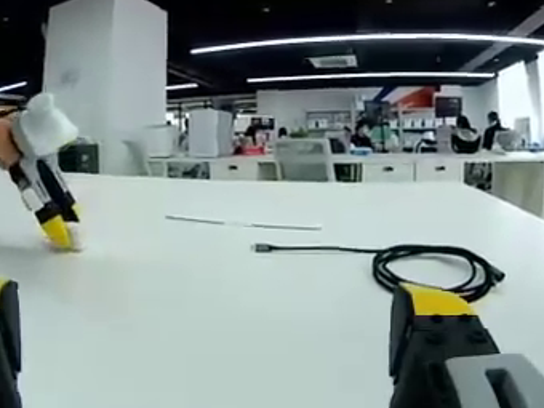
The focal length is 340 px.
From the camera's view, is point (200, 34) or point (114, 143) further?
point (200, 34)

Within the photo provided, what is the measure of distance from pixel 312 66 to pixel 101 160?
3.77 metres

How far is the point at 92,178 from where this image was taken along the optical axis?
124.0 cm

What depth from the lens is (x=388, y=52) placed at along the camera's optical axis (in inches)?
207.90

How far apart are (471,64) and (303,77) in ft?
11.52

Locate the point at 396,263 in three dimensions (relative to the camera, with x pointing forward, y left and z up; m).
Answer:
(0.402, -0.157, -0.078)

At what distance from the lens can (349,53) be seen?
5.16 metres

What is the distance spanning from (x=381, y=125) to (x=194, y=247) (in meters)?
5.78

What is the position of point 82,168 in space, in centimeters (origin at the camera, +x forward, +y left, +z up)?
(275.6, 173.3, 28.2)

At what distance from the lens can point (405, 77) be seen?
5537mm

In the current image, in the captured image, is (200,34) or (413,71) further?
(413,71)

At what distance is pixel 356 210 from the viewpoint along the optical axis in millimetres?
707

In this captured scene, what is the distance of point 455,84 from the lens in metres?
5.59

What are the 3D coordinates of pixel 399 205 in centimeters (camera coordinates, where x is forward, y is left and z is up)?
(74.6, -29.5, -1.3)

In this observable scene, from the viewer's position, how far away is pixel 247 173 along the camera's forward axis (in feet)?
8.63

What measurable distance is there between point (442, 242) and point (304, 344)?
12.60 inches

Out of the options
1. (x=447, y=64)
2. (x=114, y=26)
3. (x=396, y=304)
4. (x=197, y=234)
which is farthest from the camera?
(x=447, y=64)

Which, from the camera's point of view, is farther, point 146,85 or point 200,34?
point 200,34

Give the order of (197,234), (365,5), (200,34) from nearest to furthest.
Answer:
1. (197,234)
2. (365,5)
3. (200,34)

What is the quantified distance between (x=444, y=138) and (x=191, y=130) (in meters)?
2.59

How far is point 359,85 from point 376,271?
5766 millimetres

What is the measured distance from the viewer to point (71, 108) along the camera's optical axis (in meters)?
2.93

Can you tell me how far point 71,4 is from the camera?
2.75 metres
